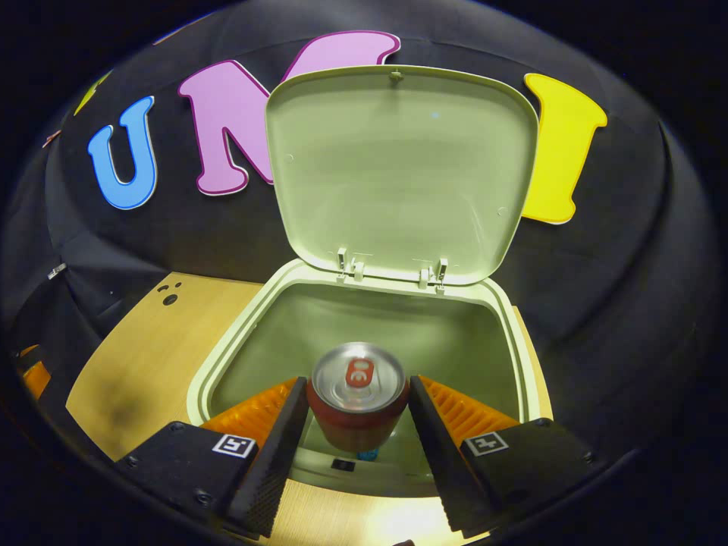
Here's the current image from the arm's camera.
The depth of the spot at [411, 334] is 283 millimetres.
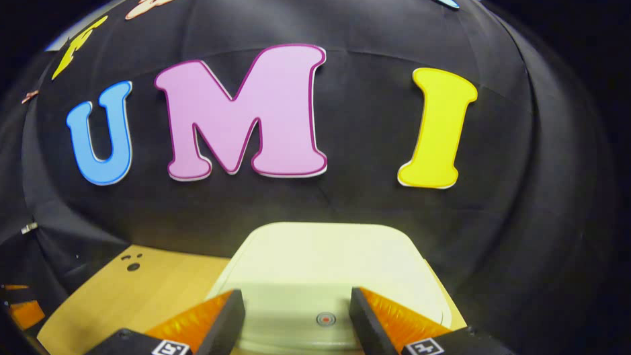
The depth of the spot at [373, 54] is 324 millimetres.
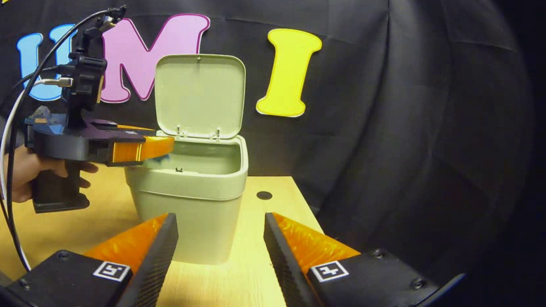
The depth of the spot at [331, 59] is 558 millimetres.
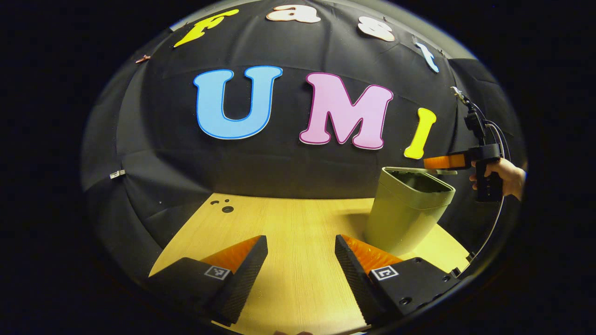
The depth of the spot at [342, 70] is 406 millimetres.
